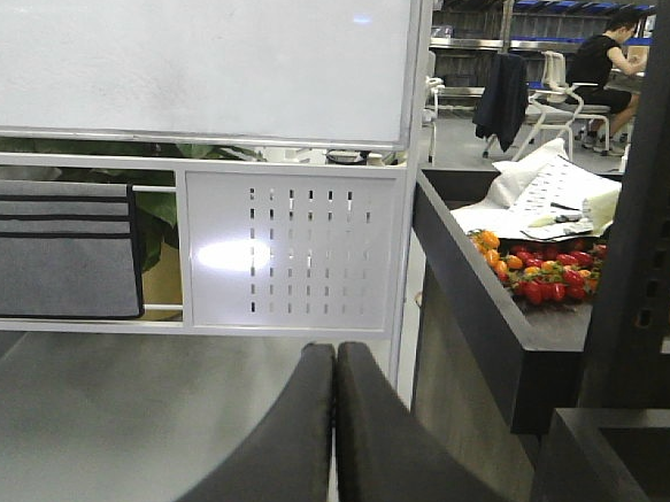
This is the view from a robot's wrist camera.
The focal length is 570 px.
Along the camera's viewing axis, the spot at x=256, y=23 is 39.9 inches out.
The camera is separated from the spot at x=362, y=478 by 2.9 inches.
Of the spot at x=662, y=426 and the spot at x=10, y=384, the lower depth value goes to the spot at x=662, y=426.
